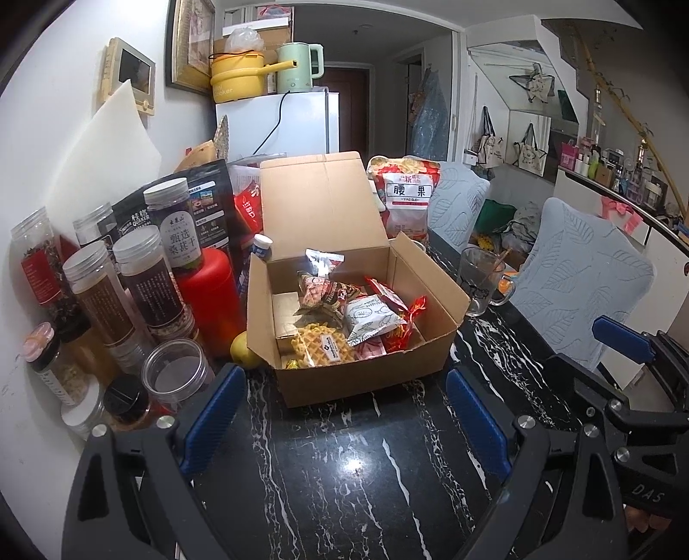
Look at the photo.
The red canister near (211, 297) or the cashew bag near (407, 198): which one is farther away from the camera? Reply in plain English. The cashew bag is further.
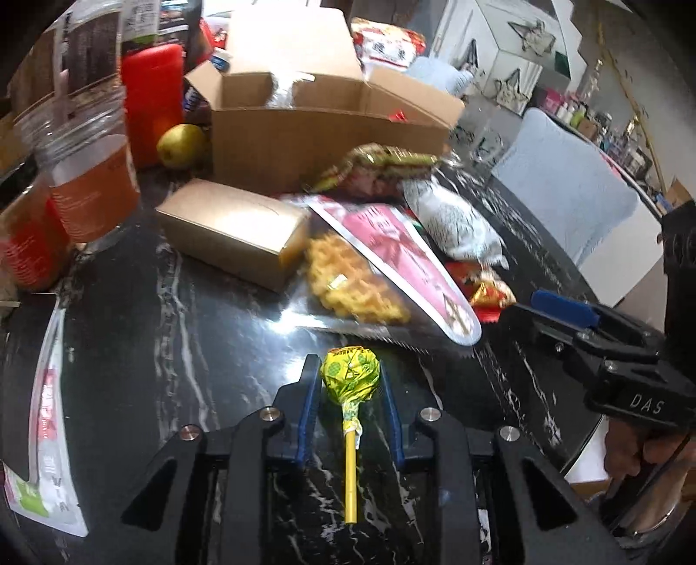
The yellow-green pear-like fruit near (181, 146) or the small kraft paper carton near (231, 230): which one is farther away from the camera? Reply in plain English. The yellow-green pear-like fruit is further.
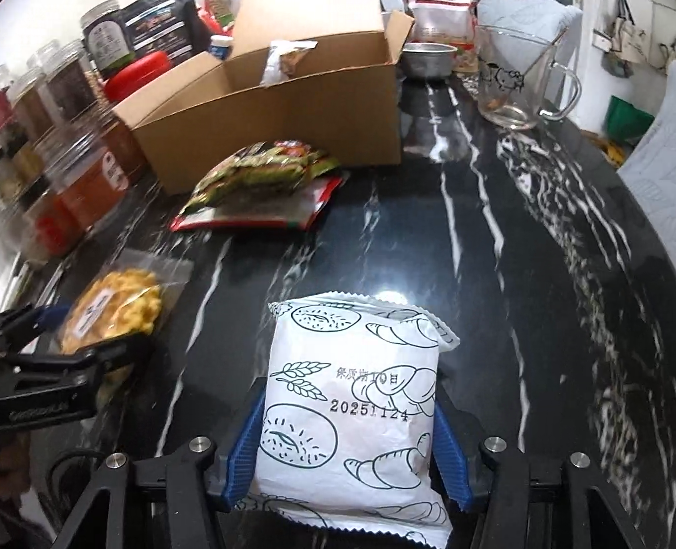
The cardboard box near (275, 109) or the white bread bag near (355, 410): which one is farther away from the camera? Reply in plain English. The cardboard box is further.
